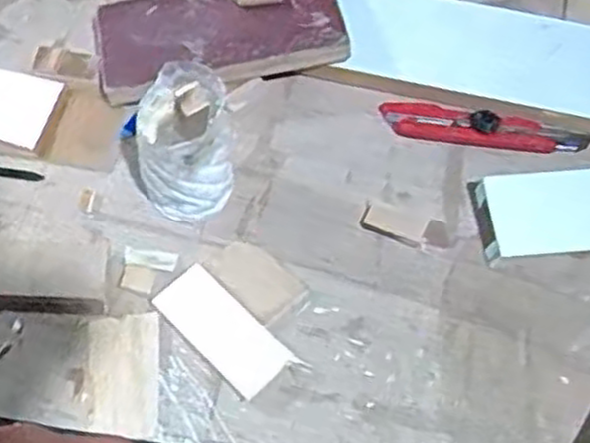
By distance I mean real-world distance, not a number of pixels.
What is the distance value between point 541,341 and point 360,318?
127mm

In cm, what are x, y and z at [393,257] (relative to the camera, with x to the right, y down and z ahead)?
(7.1, 2.6, 56.5)

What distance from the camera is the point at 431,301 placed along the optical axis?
1.804 feet

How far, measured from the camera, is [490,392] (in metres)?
0.523

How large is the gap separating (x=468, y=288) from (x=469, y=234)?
0.140 feet

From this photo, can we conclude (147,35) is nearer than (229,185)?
No

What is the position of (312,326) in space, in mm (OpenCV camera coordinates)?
(12, 73, 538)

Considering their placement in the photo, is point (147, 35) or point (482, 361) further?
point (147, 35)

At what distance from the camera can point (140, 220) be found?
573 millimetres

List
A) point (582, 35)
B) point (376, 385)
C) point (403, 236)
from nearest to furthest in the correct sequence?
point (376, 385)
point (403, 236)
point (582, 35)

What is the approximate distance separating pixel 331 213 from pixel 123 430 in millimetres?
217

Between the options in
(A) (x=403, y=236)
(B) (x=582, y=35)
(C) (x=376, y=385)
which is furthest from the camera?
(B) (x=582, y=35)

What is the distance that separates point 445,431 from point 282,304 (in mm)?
137

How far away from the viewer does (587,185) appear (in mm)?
574

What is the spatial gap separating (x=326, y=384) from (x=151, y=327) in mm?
125

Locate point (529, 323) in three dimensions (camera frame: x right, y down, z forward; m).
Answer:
(0.165, 0.072, 0.549)

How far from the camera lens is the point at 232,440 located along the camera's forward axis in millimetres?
498

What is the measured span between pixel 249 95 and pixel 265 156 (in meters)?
0.053

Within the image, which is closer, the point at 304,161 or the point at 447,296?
the point at 447,296

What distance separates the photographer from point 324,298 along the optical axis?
1.797 ft

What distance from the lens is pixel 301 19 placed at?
61.2cm

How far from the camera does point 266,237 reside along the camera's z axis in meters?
0.569

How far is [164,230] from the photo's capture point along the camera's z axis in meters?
0.568
